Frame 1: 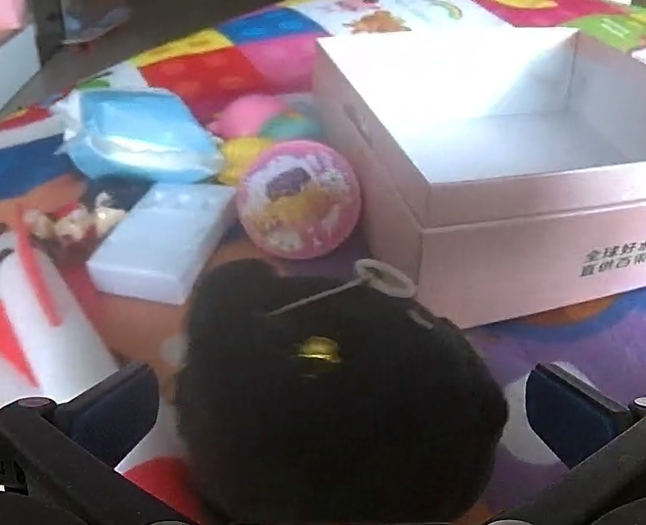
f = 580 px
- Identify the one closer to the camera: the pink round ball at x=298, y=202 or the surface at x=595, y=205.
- the surface at x=595, y=205
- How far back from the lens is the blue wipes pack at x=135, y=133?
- 10.7 inches
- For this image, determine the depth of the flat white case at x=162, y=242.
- 10.2 inches
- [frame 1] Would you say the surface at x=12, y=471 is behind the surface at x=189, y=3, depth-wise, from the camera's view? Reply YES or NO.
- NO
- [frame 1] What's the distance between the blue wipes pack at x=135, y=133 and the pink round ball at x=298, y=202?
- 3.6 inches
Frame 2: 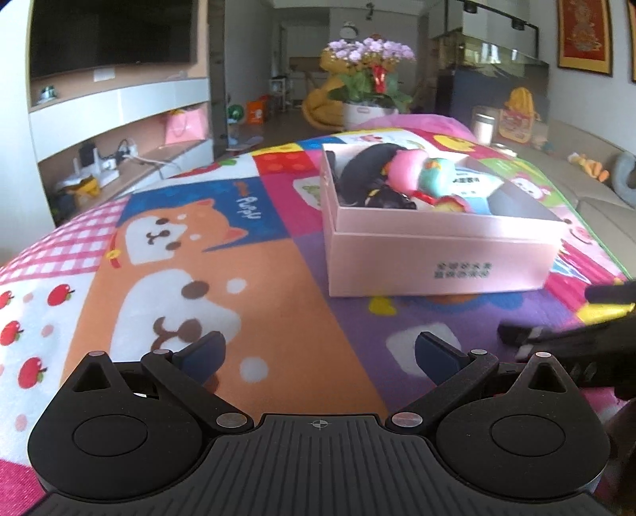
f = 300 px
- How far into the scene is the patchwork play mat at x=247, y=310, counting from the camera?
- 8.0 inches
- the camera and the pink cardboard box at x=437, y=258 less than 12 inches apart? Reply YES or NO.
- YES
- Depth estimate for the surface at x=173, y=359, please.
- 3.7 inches
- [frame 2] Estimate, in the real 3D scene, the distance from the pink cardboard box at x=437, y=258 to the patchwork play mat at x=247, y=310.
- 5.4 inches
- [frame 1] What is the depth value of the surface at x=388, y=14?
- 23.6 inches
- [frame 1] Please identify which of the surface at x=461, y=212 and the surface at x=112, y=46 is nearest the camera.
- the surface at x=461, y=212
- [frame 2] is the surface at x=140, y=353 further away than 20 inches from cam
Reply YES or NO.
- NO
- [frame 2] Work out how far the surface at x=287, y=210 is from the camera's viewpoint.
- 13.2 inches
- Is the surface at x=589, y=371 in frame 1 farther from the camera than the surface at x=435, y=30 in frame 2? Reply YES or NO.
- NO
